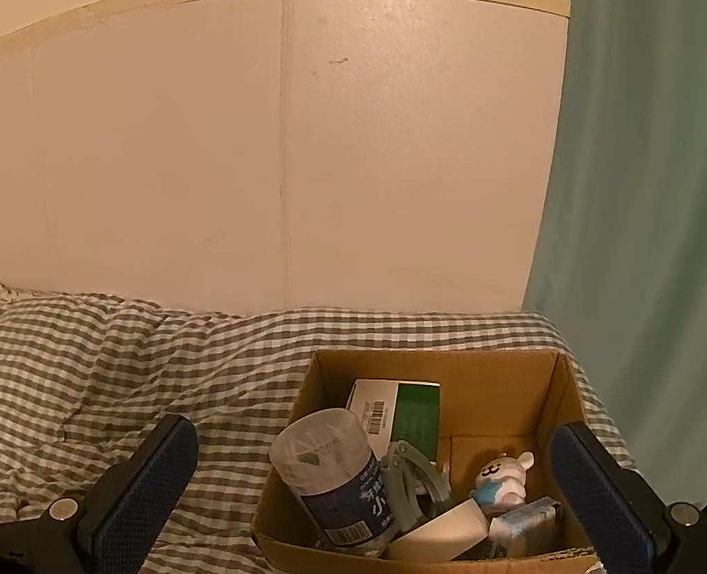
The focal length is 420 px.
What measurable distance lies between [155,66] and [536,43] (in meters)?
0.46

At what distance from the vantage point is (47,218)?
1.733ft

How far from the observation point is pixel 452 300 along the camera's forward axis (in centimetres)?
56.9

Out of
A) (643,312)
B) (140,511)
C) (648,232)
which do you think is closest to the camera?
(140,511)

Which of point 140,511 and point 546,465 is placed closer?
point 140,511

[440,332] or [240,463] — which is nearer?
[240,463]

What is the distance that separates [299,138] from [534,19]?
315 millimetres

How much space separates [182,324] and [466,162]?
16.49 inches

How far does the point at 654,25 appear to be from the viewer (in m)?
0.41

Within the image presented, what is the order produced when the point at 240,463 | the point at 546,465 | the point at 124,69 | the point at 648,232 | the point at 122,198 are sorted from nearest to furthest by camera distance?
the point at 546,465 < the point at 240,463 < the point at 124,69 < the point at 122,198 < the point at 648,232

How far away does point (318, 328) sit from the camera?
1.651 ft

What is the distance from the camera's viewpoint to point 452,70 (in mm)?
429

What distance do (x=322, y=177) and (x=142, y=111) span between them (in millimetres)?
252

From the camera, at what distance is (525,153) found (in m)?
0.47

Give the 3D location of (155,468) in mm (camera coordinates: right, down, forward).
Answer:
(-46, 41, 84)

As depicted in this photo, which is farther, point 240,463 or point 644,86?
point 644,86

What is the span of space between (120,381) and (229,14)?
18.28 inches

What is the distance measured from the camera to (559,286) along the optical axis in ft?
1.90

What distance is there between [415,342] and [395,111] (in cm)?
27.1

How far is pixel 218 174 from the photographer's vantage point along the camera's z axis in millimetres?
499

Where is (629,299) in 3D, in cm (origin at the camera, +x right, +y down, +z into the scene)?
(49.7, 2.0, 65.0)

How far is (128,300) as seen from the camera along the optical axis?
572 mm

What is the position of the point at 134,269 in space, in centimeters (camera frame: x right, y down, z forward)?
(-32.3, -2.6, 56.6)
